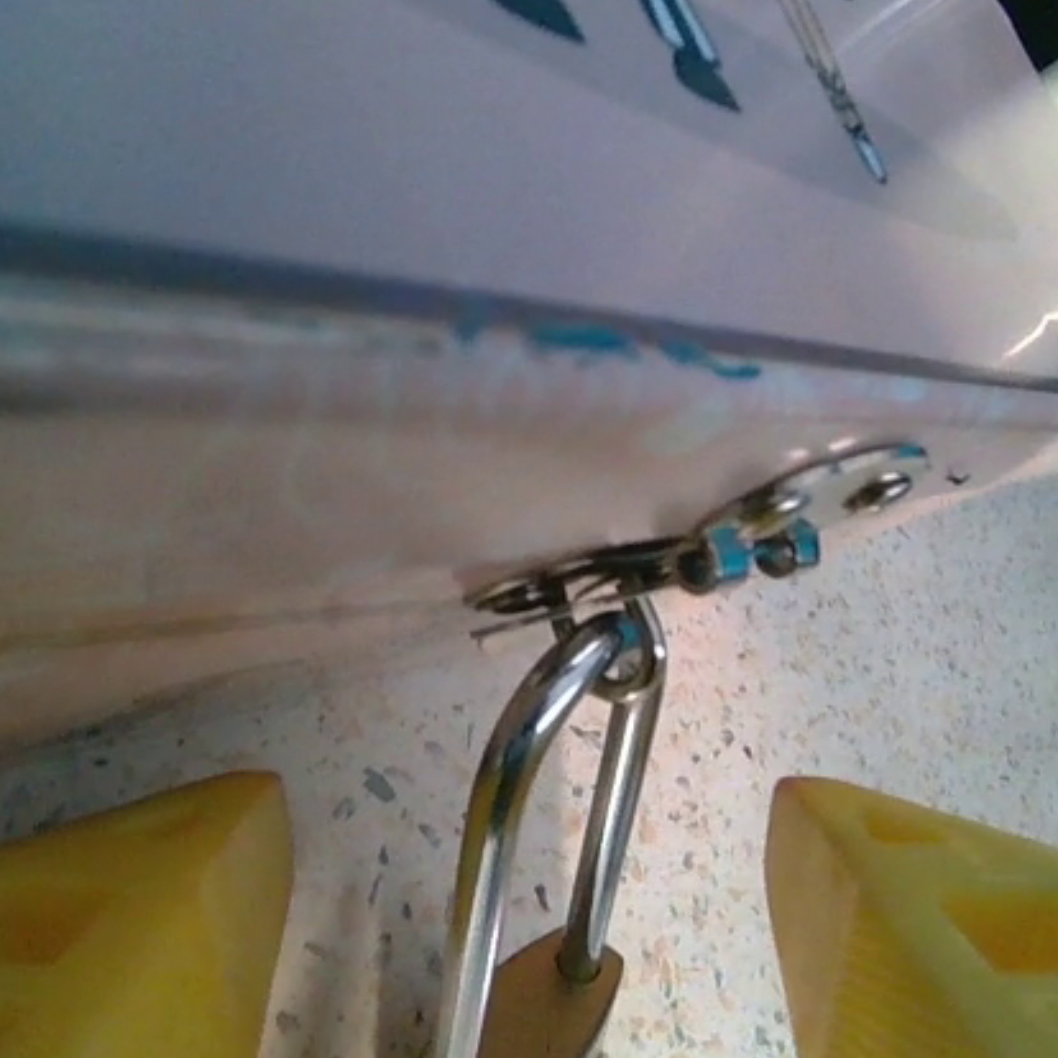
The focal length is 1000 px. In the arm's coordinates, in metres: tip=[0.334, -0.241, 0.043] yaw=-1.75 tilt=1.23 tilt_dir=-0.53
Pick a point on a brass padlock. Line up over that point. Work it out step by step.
Brass padlock: at (525, 1018)
Going straight down, the gripper lands at: (327, 885)
Gap right in the picture ≈ 0.026 m
Gap up in the picture ≈ -0.011 m
Picture right, in the arm's axes = (cos(yaw), sin(yaw)) = (cos(-1.75), sin(-1.75)) = (-0.178, -0.984)
Picture up, in the arm's axes = (-sin(yaw), cos(yaw)) = (0.984, -0.178)
Move = gap right × picture right + gap up × picture up = 0.026 × (-0.178, -0.984) + (-0.011) × (0.984, -0.178) = (-0.015, -0.024) m
New position = tip + move = (0.334, -0.241) + (-0.015, -0.024) = (0.319, -0.265) m
Distance to move = √((-0.015)² + (-0.024)²) = 0.028 m
Lined up before the move (within 0.02 m)? 0.028 ≥ 0.02, so no
